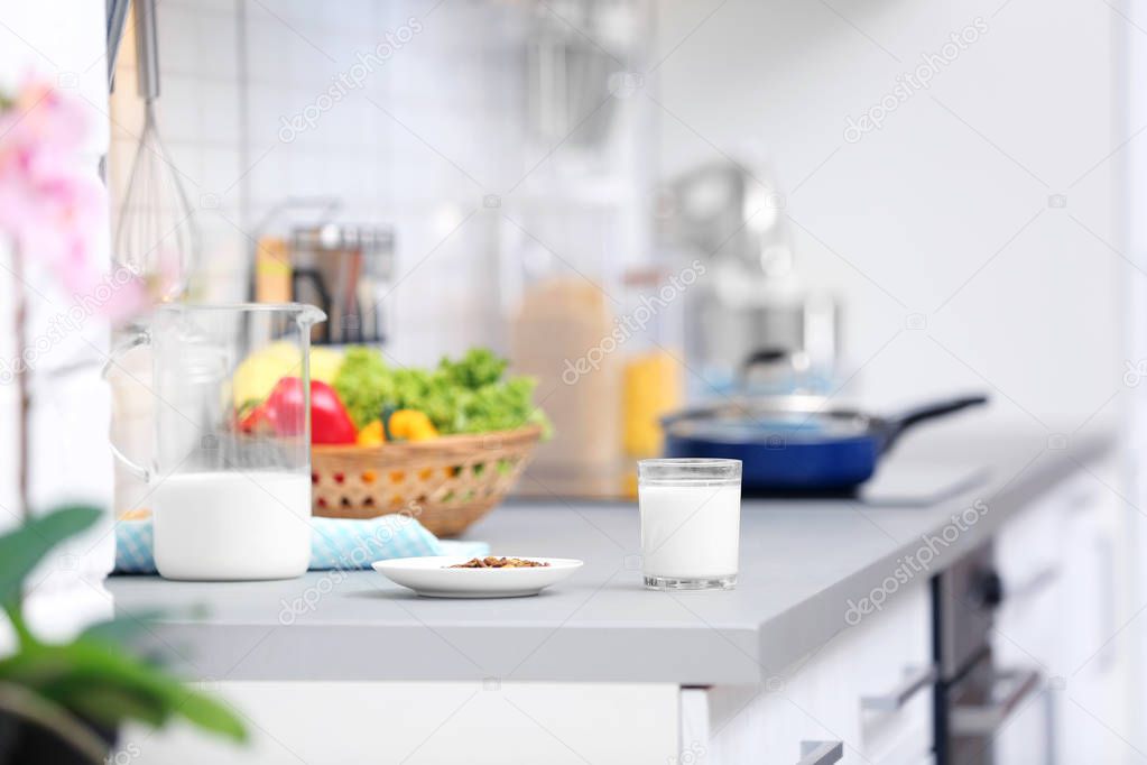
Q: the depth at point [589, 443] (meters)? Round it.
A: It's about 3.00 m away.
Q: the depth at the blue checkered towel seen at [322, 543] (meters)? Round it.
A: It's about 1.85 m away.
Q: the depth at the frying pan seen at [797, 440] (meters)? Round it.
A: It's about 2.54 m away.
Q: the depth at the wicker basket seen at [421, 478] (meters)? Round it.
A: It's about 2.06 m away.
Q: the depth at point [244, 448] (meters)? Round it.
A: It's about 1.80 m away.
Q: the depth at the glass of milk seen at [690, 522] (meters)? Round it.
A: It's about 1.73 m away.
